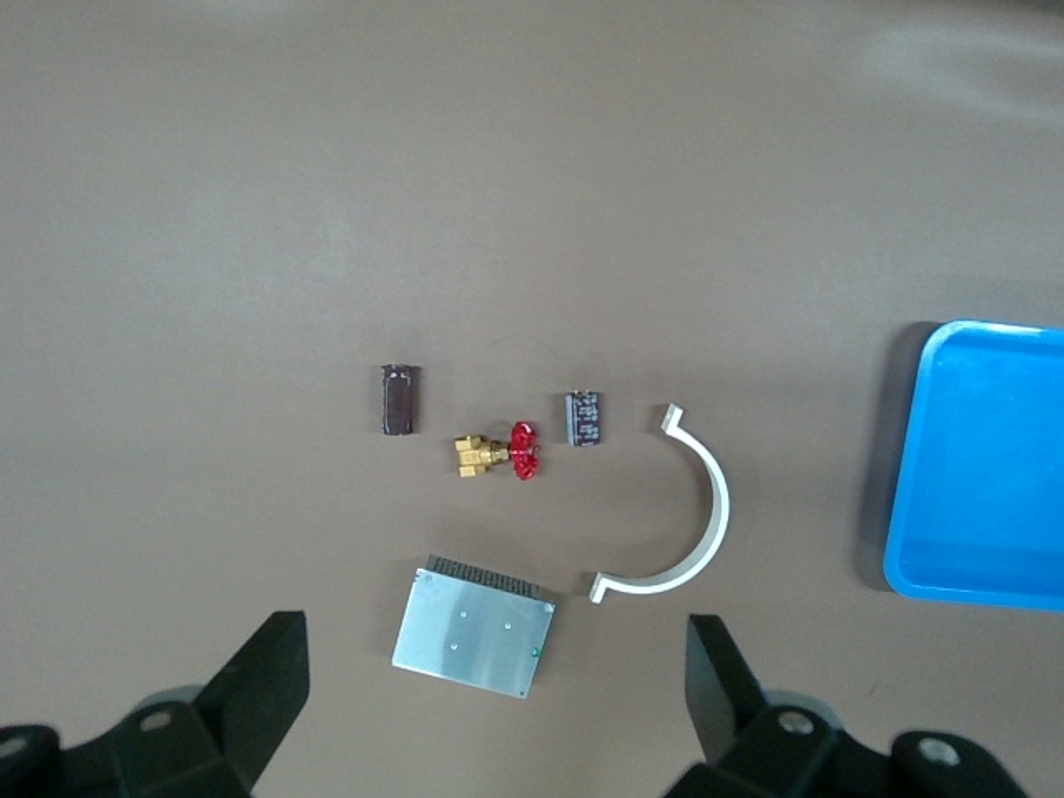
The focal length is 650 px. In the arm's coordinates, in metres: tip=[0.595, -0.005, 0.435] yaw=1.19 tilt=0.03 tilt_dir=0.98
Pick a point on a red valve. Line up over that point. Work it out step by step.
Red valve: at (522, 436)
Going straight down, the gripper lands at: (512, 433)
Offset right in the image ≈ 0.010 m
Offset up in the image ≈ -0.003 m
Image right, in the arm's axes = (cos(yaw), sin(yaw)) = (cos(1.19), sin(1.19)) = (0.372, 0.928)
Image up, in the arm's axes = (-sin(yaw), cos(yaw)) = (-0.928, 0.372)
Move = offset right · image right + offset up · image up = 0.010 · (0.372, 0.928) + (-0.003) · (-0.928, 0.372) = (0.007, 0.008) m
New position = tip + move = (0.595, -0.005) + (0.007, 0.008) = (0.602, 0.003) m
Distance to move = √(0.007² + 0.008²) = 0.011 m
Already lined up (within 0.02 m)? 0.011 < 0.02, so yes
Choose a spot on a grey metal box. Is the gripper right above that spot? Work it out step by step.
Grey metal box: at (474, 622)
Going straight down, the gripper lands at: (512, 433)
Offset right in the image ≈ -0.038 m
Offset up in the image ≈ -0.174 m
Image right, in the arm's axes = (cos(yaw), sin(yaw)) = (cos(1.19), sin(1.19)) = (0.372, 0.928)
Image up, in the arm's axes = (-sin(yaw), cos(yaw)) = (-0.928, 0.372)
Move = offset right · image right + offset up · image up = -0.038 · (0.372, 0.928) + (-0.174) · (-0.928, 0.372) = (0.147, -0.100) m
New position = tip + move = (0.595, -0.005) + (0.147, -0.100) = (0.742, -0.105) m
Distance to move = √(0.147² + (-0.100)²) = 0.178 m
Lined up (within 0.02 m)? 0.178 ≥ 0.02, so no
